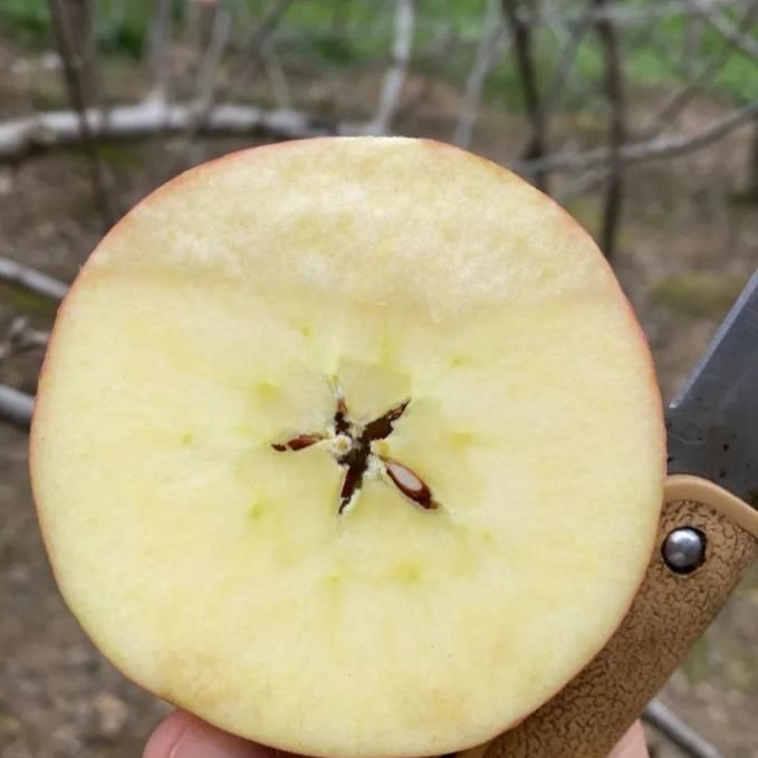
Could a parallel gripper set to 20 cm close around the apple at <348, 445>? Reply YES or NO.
YES
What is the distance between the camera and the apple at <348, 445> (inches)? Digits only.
8.3
